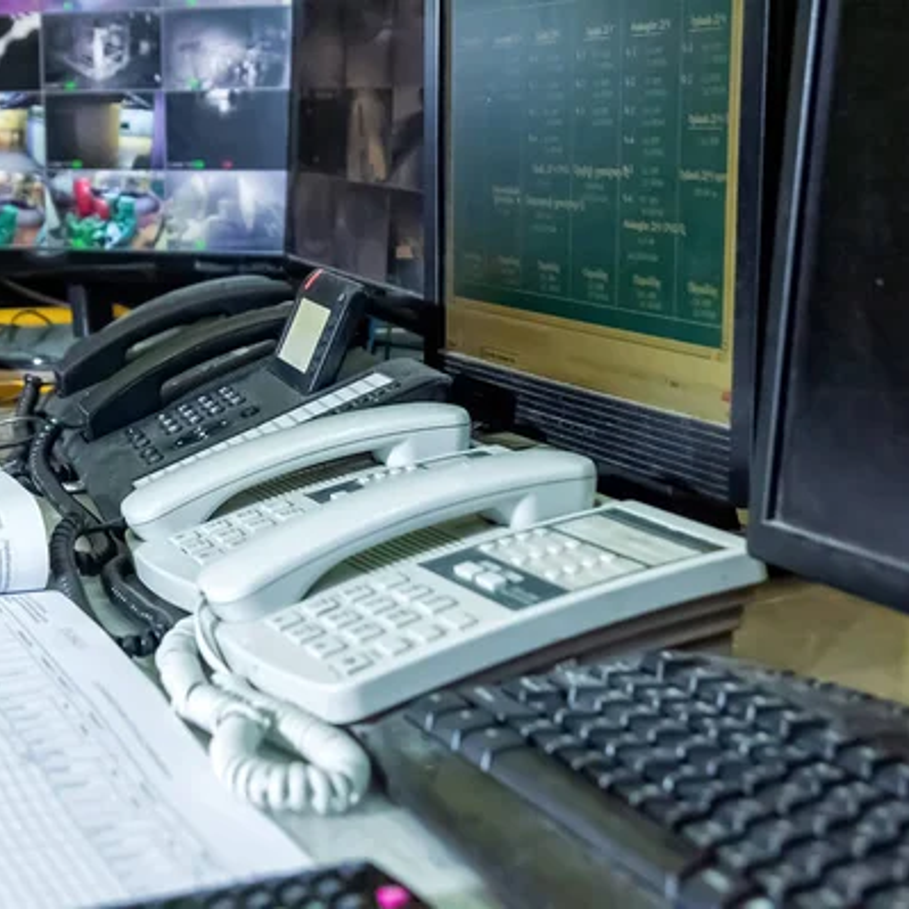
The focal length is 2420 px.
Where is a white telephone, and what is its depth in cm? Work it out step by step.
Position in the image: (475, 604)
Edge pixels: (224, 668), (739, 541)
Size in pixels = √((739 − 224)² + (668 − 541)²) = 530 px
Actual size ≈ 20.3 cm
Depth = focal length × actual size ÷ size in pixels = 2420 × 20.3 ÷ 530 = 92.7 cm
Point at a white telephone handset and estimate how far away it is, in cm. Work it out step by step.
Position in the image: (390, 518)
Edge pixels: (199, 586), (591, 463)
Size in pixels = √((591 − 199)² + (586 − 463)²) = 411 px
Actual size ≈ 16.7 cm
Depth = focal length × actual size ÷ size in pixels = 2420 × 16.7 ÷ 411 = 98.3 cm
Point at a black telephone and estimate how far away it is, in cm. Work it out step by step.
Position in the image: (235, 395)
Edge pixels: (67, 449), (418, 363)
Size in pixels = √((418 − 67)² + (449 − 363)²) = 361 px
Actual size ≈ 18.3 cm
Depth = focal length × actual size ÷ size in pixels = 2420 × 18.3 ÷ 361 = 122.7 cm
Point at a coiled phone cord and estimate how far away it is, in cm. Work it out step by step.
Position in the image: (258, 727)
Edge pixels: (160, 645), (351, 807)
Size in pixels = √((351 − 160)² + (807 − 645)²) = 250 px
Actual size ≈ 9.0 cm
Depth = focal length × actual size ÷ size in pixels = 2420 × 9.0 ÷ 250 = 87.1 cm
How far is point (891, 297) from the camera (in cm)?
86.0
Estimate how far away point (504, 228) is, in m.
1.187
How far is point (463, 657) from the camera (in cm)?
89.3
